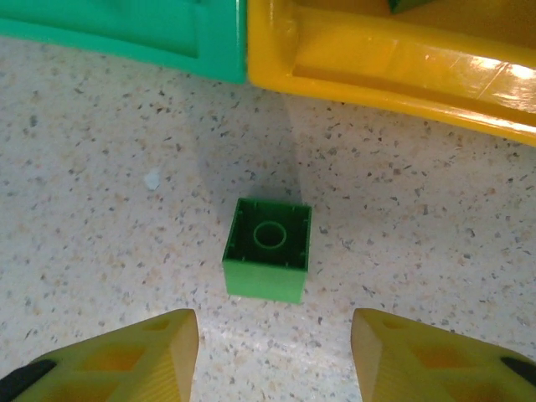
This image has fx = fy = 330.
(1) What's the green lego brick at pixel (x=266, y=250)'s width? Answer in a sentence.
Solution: The green lego brick at pixel (x=266, y=250) is roughly 30 mm across.
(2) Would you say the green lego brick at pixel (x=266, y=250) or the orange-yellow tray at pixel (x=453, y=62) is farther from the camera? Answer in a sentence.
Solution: Looking at the green lego brick at pixel (x=266, y=250) and the orange-yellow tray at pixel (x=453, y=62), the one further back is the green lego brick.
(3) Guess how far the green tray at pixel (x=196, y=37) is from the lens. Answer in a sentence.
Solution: The green tray at pixel (x=196, y=37) is at a depth of 106 mm.
